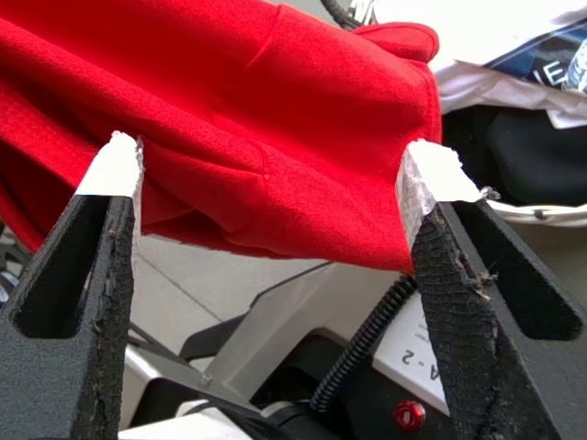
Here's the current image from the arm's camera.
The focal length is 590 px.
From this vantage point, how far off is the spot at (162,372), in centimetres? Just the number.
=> 48.4
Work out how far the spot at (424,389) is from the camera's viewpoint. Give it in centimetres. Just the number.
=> 59.4
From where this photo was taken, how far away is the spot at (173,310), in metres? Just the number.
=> 1.098
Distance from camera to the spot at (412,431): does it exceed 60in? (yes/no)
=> no
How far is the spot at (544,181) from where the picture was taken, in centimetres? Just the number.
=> 50.0
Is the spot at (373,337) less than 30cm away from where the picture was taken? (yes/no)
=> no
